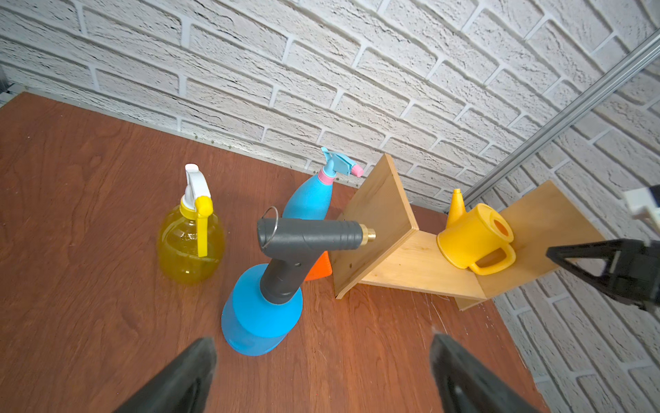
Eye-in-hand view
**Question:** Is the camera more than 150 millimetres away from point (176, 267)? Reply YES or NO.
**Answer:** YES

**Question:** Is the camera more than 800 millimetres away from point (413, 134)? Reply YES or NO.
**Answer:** NO

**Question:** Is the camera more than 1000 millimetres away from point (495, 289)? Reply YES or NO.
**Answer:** NO

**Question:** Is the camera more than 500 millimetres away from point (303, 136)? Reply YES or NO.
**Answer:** YES

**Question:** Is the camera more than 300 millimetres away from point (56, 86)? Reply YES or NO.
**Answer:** YES

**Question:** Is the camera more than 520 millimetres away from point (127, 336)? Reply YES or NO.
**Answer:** NO

